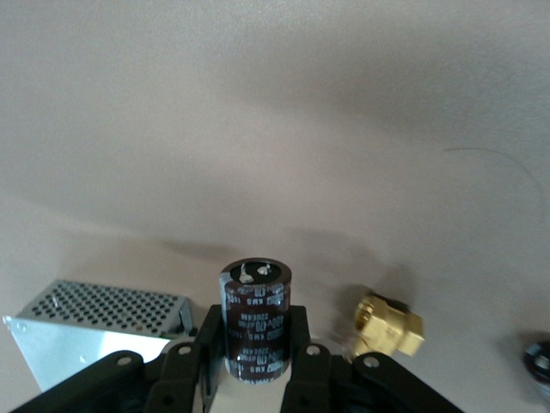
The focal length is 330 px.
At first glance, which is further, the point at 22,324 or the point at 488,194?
the point at 22,324

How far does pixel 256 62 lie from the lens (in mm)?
159

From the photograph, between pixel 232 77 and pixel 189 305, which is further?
pixel 189 305

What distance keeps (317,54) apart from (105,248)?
184 millimetres

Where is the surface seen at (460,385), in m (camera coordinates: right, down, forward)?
(0.129, 0.124, 0.234)

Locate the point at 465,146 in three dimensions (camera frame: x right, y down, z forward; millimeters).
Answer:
(92, -31, 162)

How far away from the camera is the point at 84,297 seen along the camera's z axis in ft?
0.774

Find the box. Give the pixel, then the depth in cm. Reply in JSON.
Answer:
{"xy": [94, 325], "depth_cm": 21.3}

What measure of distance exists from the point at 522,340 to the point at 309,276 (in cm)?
14.0

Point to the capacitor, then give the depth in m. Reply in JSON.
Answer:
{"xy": [255, 310], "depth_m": 0.132}

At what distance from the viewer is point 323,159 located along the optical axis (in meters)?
0.176

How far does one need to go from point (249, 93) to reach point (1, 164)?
17.0 cm

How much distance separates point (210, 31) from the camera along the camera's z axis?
6.15 inches

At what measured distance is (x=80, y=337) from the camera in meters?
0.215

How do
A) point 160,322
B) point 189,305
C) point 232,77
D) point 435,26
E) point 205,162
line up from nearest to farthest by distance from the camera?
point 435,26 → point 232,77 → point 205,162 → point 160,322 → point 189,305

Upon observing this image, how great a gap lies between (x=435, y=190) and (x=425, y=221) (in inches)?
0.73

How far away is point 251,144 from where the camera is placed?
17.8 cm

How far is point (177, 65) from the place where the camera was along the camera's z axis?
16.5 cm

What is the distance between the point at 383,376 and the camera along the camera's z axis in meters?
0.101
